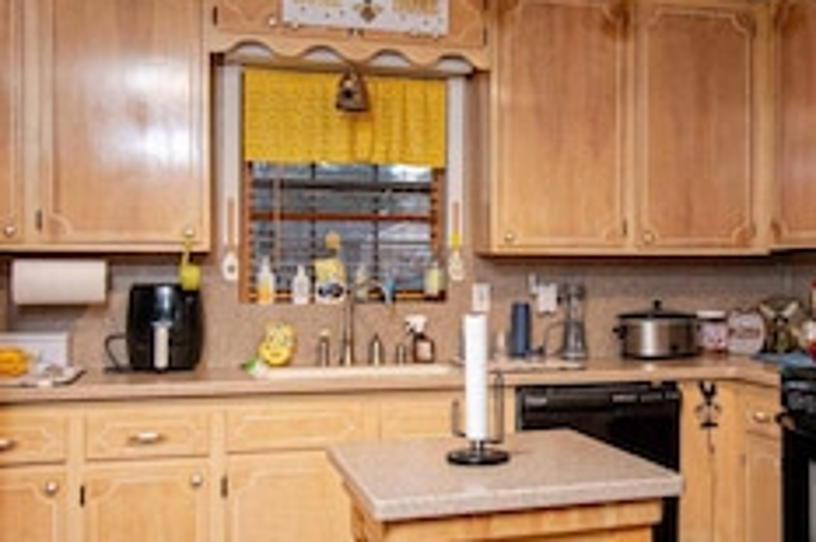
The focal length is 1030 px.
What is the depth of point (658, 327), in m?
4.141
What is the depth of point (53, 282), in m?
3.594
